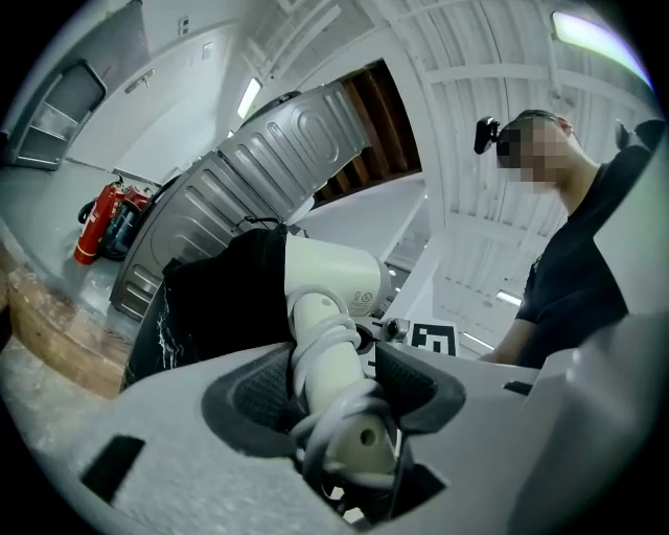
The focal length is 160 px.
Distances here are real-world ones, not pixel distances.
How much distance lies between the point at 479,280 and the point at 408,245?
10.529 ft

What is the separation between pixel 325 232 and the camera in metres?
2.043

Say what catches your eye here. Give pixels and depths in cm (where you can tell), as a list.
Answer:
- white cord (327, 341)
- dryer handle (337, 367): 7.4 cm
- black bag (215, 303)

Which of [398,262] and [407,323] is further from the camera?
[398,262]

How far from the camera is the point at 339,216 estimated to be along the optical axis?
211.7 centimetres

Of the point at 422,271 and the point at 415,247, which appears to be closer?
the point at 422,271

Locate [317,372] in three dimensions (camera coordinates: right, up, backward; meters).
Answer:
(-0.009, -0.056, -0.073)

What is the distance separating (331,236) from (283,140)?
1340mm

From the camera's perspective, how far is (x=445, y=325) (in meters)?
0.177

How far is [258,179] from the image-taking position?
2.023ft

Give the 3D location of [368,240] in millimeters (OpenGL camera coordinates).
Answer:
(354, 260, -1572)

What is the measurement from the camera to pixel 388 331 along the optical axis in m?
0.201

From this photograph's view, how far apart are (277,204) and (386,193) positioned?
5.525 ft

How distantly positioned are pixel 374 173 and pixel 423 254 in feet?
4.213

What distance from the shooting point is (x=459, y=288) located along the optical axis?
2934 millimetres

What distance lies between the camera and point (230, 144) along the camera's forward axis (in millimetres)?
486

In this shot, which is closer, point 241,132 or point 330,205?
point 241,132

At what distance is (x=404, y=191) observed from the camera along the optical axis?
1.773 m
